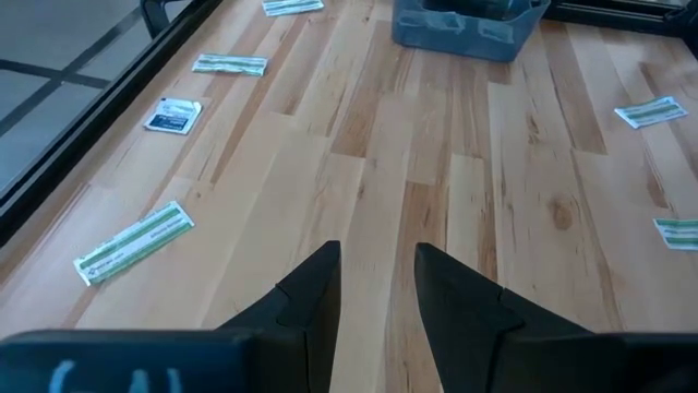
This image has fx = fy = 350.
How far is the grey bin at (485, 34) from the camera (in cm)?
46.2
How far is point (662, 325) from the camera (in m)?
0.283
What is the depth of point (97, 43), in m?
2.040
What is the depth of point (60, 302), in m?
0.268
